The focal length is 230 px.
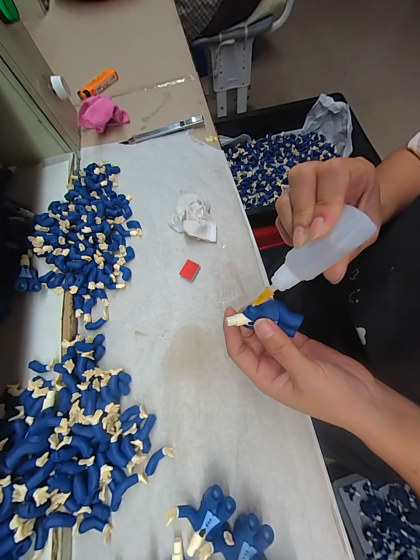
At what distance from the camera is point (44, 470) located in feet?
0.608

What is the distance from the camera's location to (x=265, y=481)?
7.90 inches

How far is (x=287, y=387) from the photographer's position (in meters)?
0.173

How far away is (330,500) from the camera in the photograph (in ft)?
0.629

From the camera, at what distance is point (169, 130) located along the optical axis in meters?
0.359

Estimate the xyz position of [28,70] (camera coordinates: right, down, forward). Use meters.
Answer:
(-0.227, -0.261, 0.291)

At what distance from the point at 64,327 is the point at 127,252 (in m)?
0.110

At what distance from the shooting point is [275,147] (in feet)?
2.074

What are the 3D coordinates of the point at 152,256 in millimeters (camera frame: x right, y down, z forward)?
(-73, -30, 293)

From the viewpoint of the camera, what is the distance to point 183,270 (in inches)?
10.88

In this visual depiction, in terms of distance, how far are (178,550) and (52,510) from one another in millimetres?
110

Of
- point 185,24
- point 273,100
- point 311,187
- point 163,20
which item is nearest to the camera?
point 311,187

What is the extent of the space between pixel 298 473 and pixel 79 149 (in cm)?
50.5

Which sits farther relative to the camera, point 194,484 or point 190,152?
point 190,152

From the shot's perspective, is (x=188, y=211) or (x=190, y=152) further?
(x=190, y=152)

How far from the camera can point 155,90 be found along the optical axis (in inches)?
16.18

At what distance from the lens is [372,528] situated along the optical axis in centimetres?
68.6

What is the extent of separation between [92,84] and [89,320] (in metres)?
0.419

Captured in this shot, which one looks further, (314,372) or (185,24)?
(185,24)

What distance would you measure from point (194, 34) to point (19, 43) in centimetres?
83.7

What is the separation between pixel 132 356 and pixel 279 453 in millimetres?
172

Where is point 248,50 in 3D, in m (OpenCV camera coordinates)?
(0.154, -0.917, 0.927)

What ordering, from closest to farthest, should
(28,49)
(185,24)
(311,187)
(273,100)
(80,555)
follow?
(311,187) < (80,555) < (28,49) < (185,24) < (273,100)
